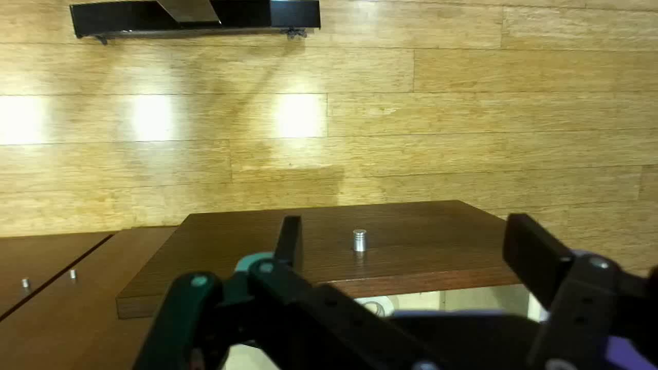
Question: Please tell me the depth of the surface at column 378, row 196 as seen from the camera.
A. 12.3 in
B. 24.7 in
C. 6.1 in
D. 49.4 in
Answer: D. 49.4 in

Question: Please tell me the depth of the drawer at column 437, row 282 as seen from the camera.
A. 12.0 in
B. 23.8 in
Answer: A. 12.0 in

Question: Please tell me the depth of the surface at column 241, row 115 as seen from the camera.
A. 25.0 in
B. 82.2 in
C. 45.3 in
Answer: C. 45.3 in

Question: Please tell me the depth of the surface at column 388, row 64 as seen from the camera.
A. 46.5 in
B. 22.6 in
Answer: A. 46.5 in

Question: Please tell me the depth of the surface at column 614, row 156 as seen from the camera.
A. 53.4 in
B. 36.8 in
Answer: A. 53.4 in

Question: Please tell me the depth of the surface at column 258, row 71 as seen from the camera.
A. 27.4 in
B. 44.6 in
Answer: B. 44.6 in

